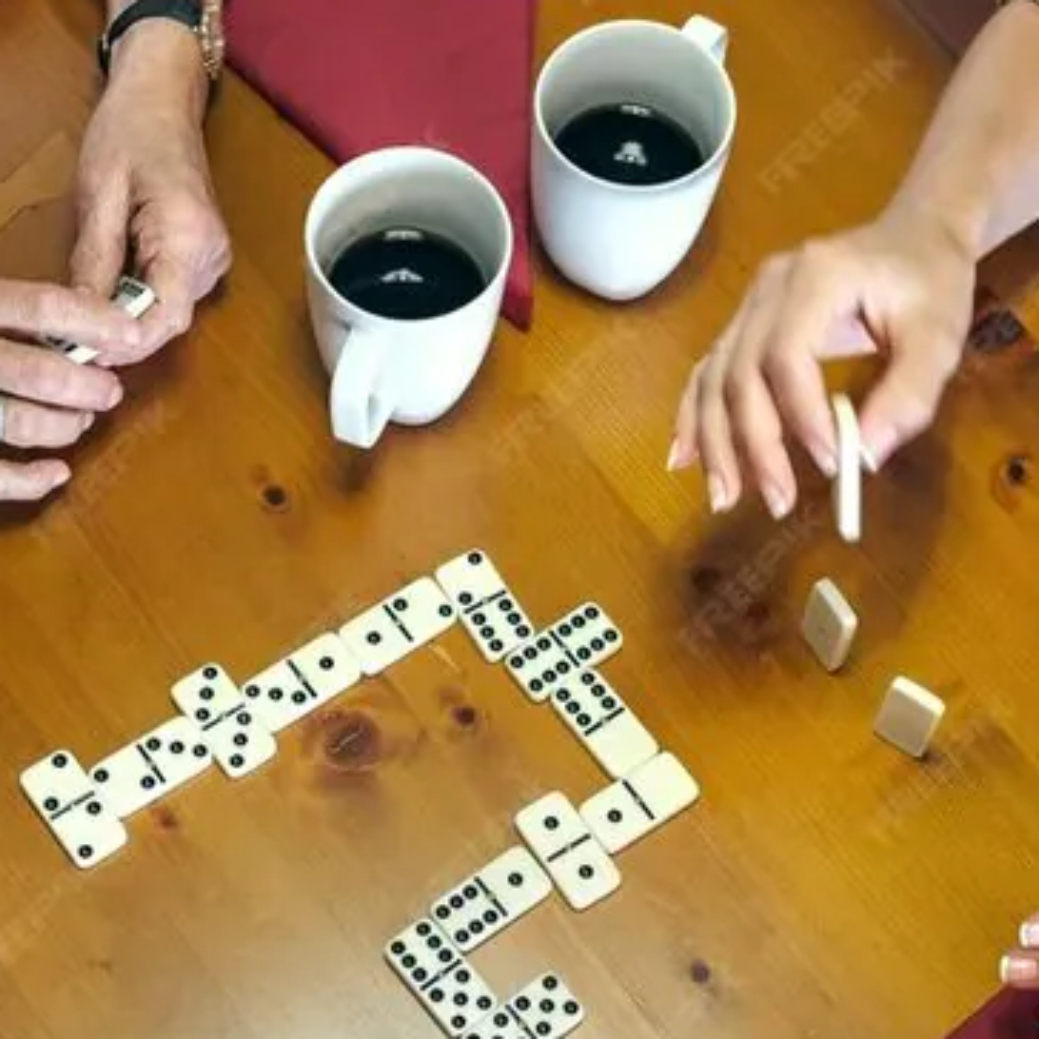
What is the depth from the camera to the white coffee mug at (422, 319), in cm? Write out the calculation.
Edge pixels: (373, 151), (373, 448)
Physical size across the view ≈ 16.8 cm
Size in the image = 448 − 151 = 297 px
Focal length ≈ 2450 px
Distance = focal length × physical size ÷ size in the image = 2450 × 16.8 ÷ 297 = 138.6 cm
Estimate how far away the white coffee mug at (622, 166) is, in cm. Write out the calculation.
Edge pixels: (631, 20), (631, 304)
Physical size across the view ≈ 16.6 cm
Size in the image = 304 − 20 = 284 px
Distance = focal length × physical size ÷ size in the image = 2450 × 16.6 ÷ 284 = 143.2 cm
